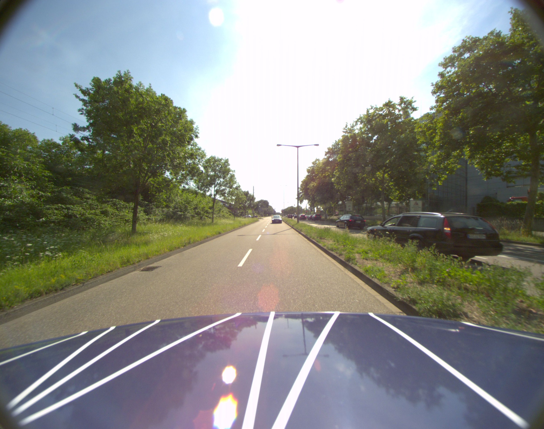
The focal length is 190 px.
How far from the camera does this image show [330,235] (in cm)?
1067

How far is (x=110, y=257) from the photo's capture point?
599 cm

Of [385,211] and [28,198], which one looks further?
[385,211]

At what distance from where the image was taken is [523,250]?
4309 millimetres

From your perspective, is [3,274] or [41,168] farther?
[41,168]

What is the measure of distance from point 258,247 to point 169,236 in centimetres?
697

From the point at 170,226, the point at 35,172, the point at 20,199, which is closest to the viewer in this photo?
the point at 20,199

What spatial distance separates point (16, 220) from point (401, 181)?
110ft

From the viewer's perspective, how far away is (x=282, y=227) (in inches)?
910

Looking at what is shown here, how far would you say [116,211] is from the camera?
15252 mm

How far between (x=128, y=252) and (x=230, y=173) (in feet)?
63.5

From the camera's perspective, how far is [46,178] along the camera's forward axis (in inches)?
479

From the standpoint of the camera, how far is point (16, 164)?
32.5 ft

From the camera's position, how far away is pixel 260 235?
15.3 m

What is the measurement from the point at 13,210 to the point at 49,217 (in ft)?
5.93

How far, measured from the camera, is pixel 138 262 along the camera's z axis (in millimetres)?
6163

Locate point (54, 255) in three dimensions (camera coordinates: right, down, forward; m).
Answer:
(-7.01, 1.24, 6.14)

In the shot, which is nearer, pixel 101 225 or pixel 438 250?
pixel 438 250

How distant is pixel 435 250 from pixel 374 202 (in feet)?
188

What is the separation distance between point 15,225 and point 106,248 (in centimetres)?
349

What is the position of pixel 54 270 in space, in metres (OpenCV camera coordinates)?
(-4.87, 1.21, 4.25)

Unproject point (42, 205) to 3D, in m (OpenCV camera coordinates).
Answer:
(-12.97, -0.62, 10.76)

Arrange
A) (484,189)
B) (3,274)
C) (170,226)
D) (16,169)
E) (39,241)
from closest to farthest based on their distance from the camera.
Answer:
(3,274) < (39,241) < (16,169) < (170,226) < (484,189)
